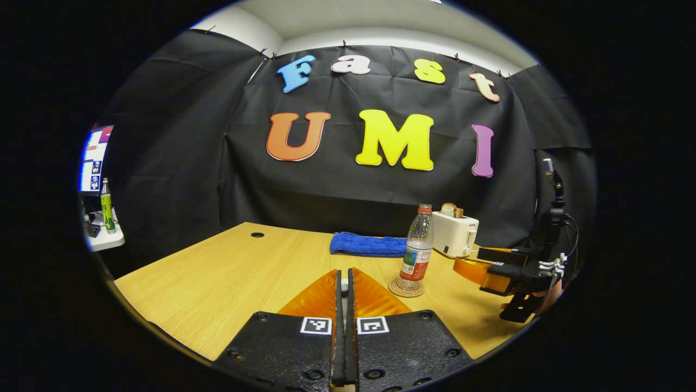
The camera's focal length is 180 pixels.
Input: Depth difference? point (x=386, y=240) vs. the bottle located at (x=417, y=251). Report lengths in inches. Tell me briefly.
Output: By about 12.0 inches.
Input: Depth difference? point (x=297, y=153) vs. point (x=401, y=273). Report lengths in inches. Tell me briefly.
Output: By about 14.9 inches.
Input: What distance separates point (x=349, y=183) from the camera (inches)? Tell me briefly.
Output: Looks like 27.7 inches.
Input: So how far away from us is point (x=291, y=74) in this picture (inches)? Tell me briefly.
Output: 29.0 inches or so.
Input: Camera-to-point (x=472, y=189) range (inches)? Answer in a sentence.
Output: The depth is 25.4 inches.
Input: How far does the camera sit from point (x=399, y=236) (inches)? Tell me briefly.
Output: Looks like 28.2 inches.
